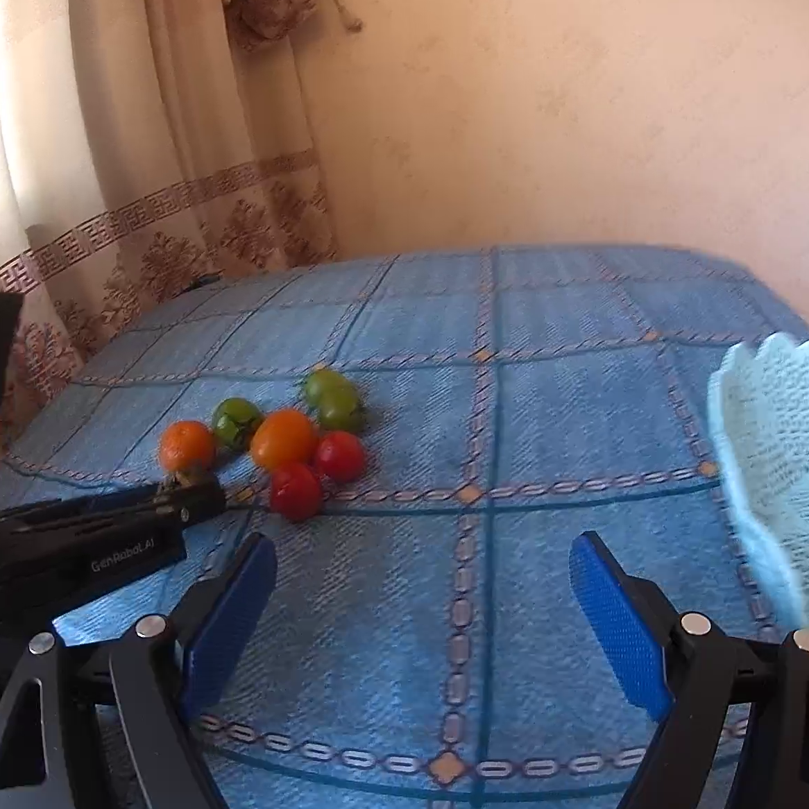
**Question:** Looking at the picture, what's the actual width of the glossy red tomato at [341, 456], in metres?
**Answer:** Somewhere near 0.027 m.

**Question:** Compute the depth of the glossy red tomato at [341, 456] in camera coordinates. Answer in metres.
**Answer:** 0.220 m or so.

